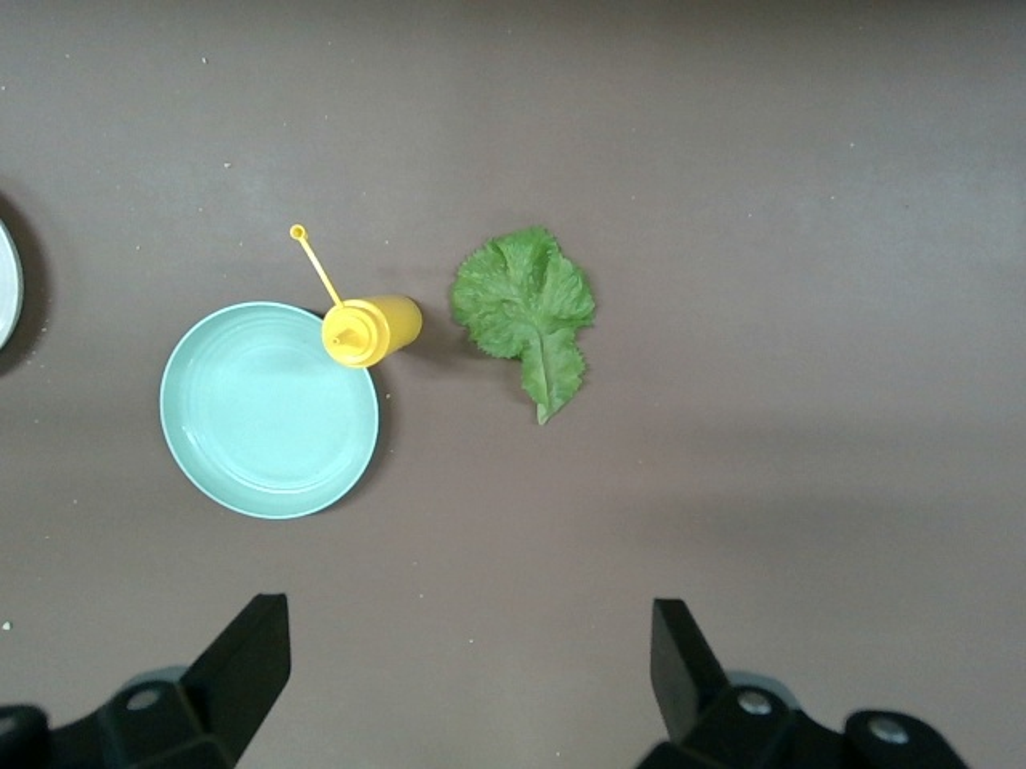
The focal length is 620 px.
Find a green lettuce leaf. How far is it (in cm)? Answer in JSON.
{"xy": [521, 297], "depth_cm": 54.3}
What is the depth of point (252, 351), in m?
0.562
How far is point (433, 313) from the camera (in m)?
0.561
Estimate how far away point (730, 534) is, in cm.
58.5
